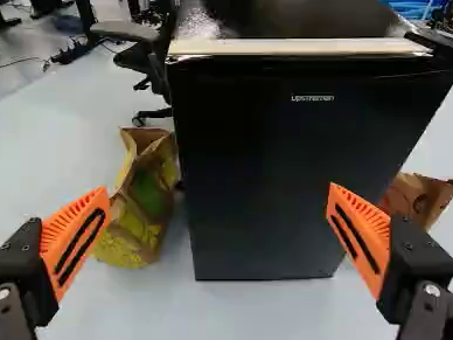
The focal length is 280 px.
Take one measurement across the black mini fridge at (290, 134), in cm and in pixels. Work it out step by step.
Physical size ~ 44.5 cm
Opposite edges: (176, 134), (420, 134)
Size in pixels = 420 - 176 = 244 px
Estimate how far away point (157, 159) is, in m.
1.033
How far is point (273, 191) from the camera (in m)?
0.602
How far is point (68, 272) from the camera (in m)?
0.133
